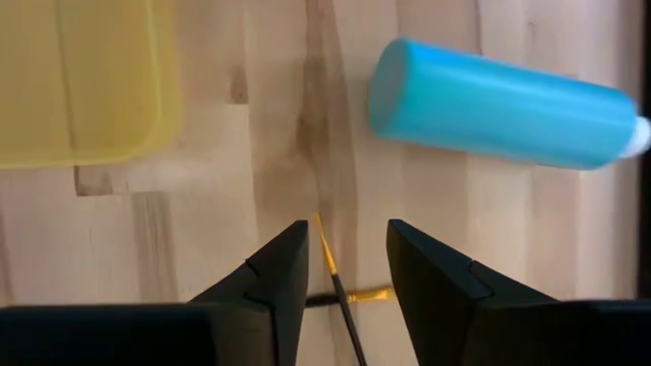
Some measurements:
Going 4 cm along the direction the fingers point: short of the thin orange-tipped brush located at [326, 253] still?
yes

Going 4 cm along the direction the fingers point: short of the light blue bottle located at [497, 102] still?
yes

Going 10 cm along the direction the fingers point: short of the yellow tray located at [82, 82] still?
no

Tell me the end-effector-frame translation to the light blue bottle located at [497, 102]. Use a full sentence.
The hand-frame displacement from the fingertips to the light blue bottle located at [497, 102] is 66 mm to the right, 37 mm up and 51 mm forward.

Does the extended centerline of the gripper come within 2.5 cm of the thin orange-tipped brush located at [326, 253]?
no

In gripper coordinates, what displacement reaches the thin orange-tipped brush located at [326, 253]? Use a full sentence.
Using the gripper's own axes, the move from the fingertips to the thin orange-tipped brush located at [326, 253] is 9 mm to the left, 51 mm down and 68 mm forward.

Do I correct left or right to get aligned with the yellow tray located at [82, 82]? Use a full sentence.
To center on the yellow tray located at [82, 82], the arm must translate left.

